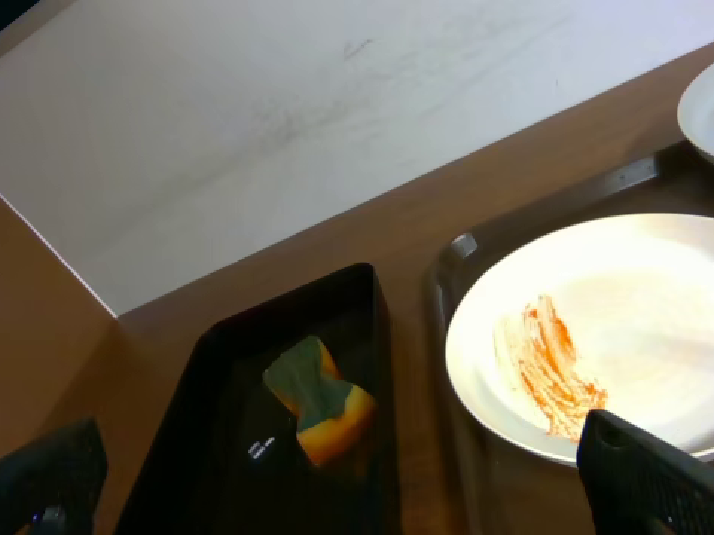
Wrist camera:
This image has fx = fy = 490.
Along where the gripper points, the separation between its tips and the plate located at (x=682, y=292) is 172 mm.
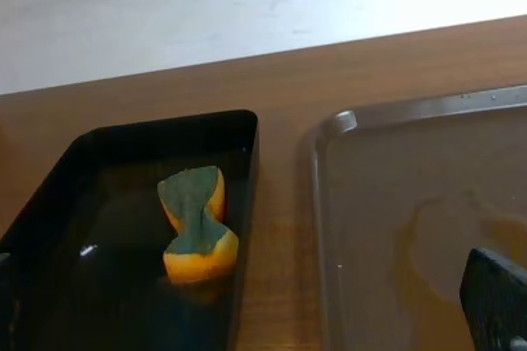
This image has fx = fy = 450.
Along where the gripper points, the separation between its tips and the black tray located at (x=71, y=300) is 156 mm.
